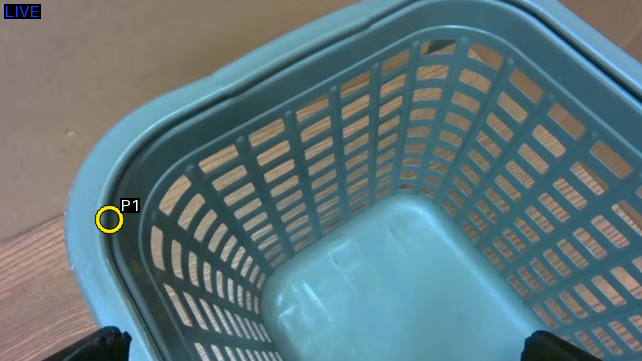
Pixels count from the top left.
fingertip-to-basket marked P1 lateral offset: 10.7 cm left
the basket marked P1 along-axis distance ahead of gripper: 9.2 cm
